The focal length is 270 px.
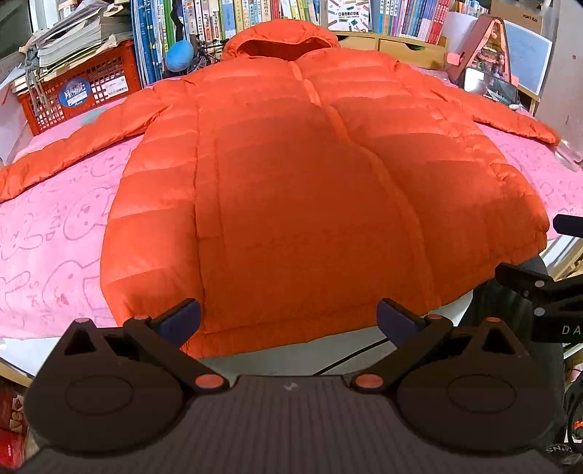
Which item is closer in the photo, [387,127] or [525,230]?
[525,230]

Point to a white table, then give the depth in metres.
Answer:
[292, 354], 0.154 metres

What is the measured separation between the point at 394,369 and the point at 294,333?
95mm

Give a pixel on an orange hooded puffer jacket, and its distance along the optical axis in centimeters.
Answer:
(299, 190), 19.7 centimeters

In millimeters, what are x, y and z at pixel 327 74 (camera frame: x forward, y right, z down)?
(367, 57, -249)

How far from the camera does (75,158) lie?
10.95 inches

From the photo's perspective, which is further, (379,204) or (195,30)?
(195,30)

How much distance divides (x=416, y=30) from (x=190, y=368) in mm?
877

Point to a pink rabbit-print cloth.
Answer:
(55, 233)

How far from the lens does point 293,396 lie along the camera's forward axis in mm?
55

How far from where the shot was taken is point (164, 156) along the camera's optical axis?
0.232 m

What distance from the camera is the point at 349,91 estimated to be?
0.326 metres

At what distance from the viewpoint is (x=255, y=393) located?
0.055 m

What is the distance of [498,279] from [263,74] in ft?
1.309

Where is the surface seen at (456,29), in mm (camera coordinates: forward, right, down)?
(489, 465, -578)

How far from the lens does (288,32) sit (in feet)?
1.466

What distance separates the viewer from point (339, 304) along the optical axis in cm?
15.9

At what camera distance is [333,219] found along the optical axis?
18.2 centimetres

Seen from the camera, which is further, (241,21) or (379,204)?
(241,21)

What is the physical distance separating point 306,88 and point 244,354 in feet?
1.089

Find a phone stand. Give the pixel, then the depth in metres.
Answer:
(488,84), 0.452 metres
